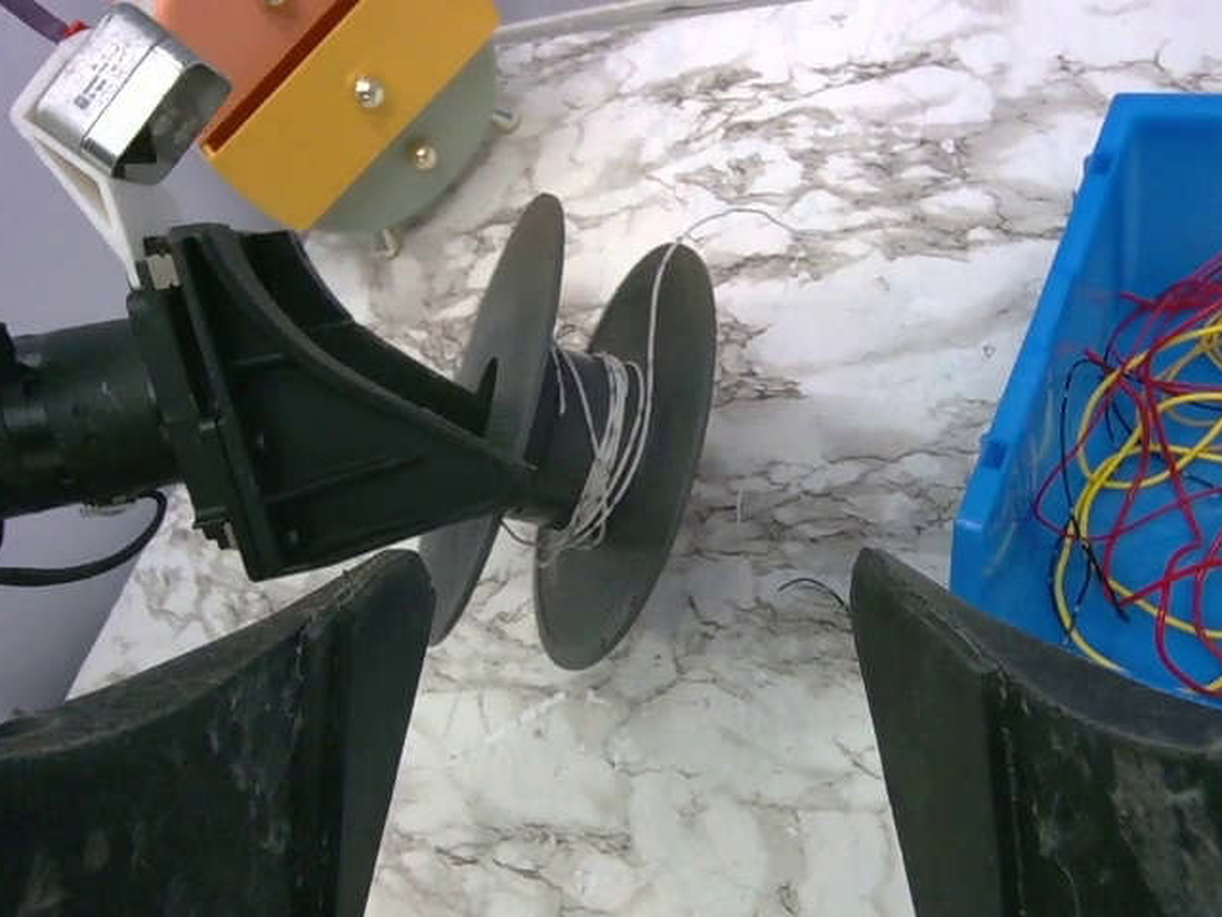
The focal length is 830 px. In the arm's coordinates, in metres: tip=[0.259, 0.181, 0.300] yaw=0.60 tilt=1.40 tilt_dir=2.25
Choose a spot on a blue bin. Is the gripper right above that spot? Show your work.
Blue bin: pixel (1209, 167)
Going straight down, the gripper lands at: (926, 778)
Error right in the picture ≈ 0.167 m
Error up in the picture ≈ 0.216 m
Picture right, in the arm's axes = (cos(yaw), sin(yaw)) = (cos(0.60), sin(0.60)) = (0.825, 0.565)
Picture up, in the arm's axes = (-sin(yaw), cos(yaw)) = (-0.565, 0.825)
Move = error right × picture right + error up × picture up = 0.167 × (0.825, 0.565) + 0.216 × (-0.565, 0.825) = (0.016, 0.273) m
New position = tip + move = (0.259, 0.181) + (0.016, 0.273) = (0.275, 0.454) m
Distance to move = √(0.016² + 0.273²) = 0.273 m
Lined up (within 0.02 m)? 0.273 ≥ 0.02, so no
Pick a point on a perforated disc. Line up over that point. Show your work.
Perforated disc: pixel (596, 583)
Going straight down, the gripper lands at: (926, 778)
Error right in the picture ≈ -0.099 m
Error up in the picture ≈ 0.066 m
Picture right, in the arm's axes = (cos(yaw), sin(yaw)) = (cos(0.60), sin(0.60)) = (0.825, 0.565)
Picture up, in the arm's axes = (-sin(yaw), cos(yaw)) = (-0.565, 0.825)
Move = error right × picture right + error up × picture up = -0.099 × (0.825, 0.565) + 0.066 × (-0.565, 0.825) = (-0.119, -0.001) m
New position = tip + move = (0.259, 0.181) + (-0.119, -0.001) = (0.140, 0.180) m
Distance to move = √((-0.119)² + (-0.001)²) = 0.119 m
Already lined up (within 0.02 m)? 0.119 ≥ 0.02, so no
